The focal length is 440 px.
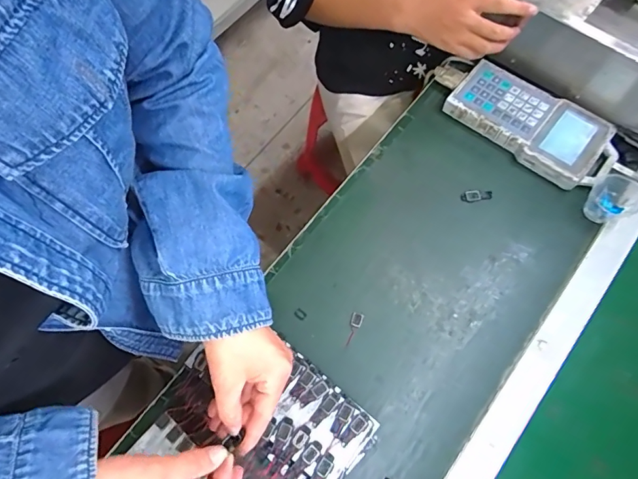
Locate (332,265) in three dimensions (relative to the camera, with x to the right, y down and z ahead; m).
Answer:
(0.016, 0.033, 0.565)

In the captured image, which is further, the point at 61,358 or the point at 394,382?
the point at 394,382

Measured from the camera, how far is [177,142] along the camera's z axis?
36.5cm

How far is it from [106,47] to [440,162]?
1.605 feet

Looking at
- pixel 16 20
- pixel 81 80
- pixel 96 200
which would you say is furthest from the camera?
pixel 96 200

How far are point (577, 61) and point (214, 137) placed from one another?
0.503m

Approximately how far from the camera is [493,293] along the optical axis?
558 millimetres

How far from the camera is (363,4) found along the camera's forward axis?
2.130ft

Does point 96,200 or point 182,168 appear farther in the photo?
point 182,168

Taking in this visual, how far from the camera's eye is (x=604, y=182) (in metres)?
0.593

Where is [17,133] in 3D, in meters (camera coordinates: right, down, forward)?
(-0.133, -0.047, 0.187)

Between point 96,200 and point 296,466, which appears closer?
point 96,200

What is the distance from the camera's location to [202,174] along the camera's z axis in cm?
36.3

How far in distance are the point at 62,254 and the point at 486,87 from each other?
23.36 inches

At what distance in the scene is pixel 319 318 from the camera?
544 millimetres

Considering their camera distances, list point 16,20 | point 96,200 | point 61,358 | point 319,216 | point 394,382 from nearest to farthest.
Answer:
point 16,20 < point 96,200 < point 61,358 < point 394,382 < point 319,216

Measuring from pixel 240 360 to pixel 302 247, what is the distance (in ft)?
0.764

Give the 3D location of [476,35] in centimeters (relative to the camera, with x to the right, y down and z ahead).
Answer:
(20.5, -26.8, 59.2)

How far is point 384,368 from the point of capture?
0.518 meters

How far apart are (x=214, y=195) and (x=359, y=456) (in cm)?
32.1

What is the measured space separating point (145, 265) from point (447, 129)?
46.1 centimetres

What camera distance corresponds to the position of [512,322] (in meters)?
0.546

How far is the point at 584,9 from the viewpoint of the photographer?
0.577 metres
